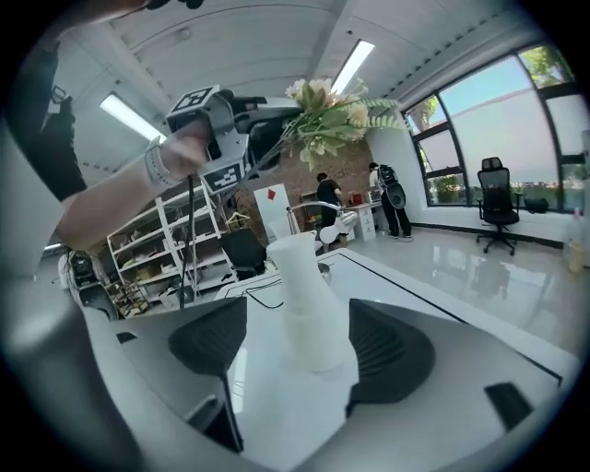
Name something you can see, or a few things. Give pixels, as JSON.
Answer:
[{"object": "vase", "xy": [309, 304]}, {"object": "bouquet", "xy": [336, 111]}]

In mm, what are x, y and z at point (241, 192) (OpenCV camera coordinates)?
(-1182, -841, 2760)

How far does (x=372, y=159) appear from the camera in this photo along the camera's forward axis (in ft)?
10.419

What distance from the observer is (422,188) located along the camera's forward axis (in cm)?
225.2

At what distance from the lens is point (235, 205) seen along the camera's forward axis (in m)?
2.409

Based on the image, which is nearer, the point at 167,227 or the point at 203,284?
the point at 167,227

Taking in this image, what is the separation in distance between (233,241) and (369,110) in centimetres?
405.9

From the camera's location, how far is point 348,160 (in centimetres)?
306.2

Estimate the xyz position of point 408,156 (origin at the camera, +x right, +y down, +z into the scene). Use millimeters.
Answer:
(2405, -1626, 2275)

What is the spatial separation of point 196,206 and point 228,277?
1622 mm

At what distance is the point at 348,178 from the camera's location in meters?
3.114

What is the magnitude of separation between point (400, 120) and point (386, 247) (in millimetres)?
2689

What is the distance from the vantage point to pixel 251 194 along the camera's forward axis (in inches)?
110.25

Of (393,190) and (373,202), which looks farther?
(373,202)

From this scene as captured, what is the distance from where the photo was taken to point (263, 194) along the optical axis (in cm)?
226.2

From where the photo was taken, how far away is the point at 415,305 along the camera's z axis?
8.59 inches

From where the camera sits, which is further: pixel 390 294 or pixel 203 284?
pixel 203 284

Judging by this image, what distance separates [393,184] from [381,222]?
1.085m
